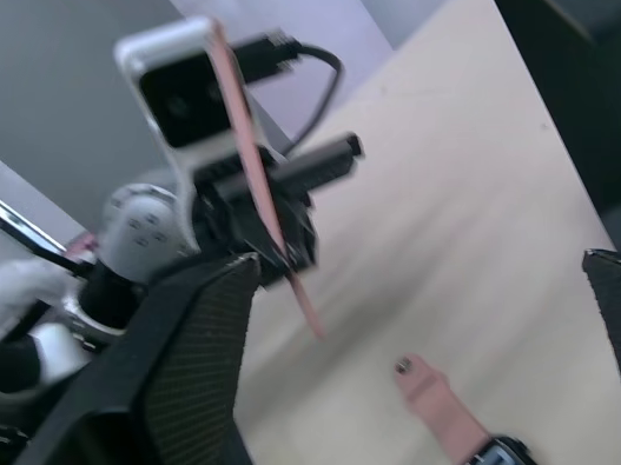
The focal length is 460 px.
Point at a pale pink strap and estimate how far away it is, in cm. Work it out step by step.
Location: (460, 432)
Edges: (421, 420), (454, 394)
Apparent span = √((454 - 421)² + (420 - 394)²) = 42 px
True span ≈ 2.2 cm
Depth = focal length × true span / apparent span = 460 × 2.2 / 42 = 24.1 cm
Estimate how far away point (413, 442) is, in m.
0.24
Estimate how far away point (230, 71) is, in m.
0.15
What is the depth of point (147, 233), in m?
0.30
